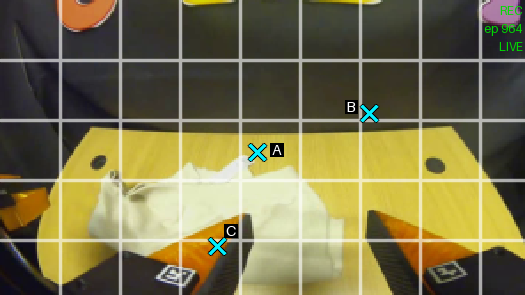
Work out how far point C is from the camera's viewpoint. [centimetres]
11.6 cm

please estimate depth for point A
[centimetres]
56.3 cm

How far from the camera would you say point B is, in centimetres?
51.9 cm

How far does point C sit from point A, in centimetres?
45.0 cm

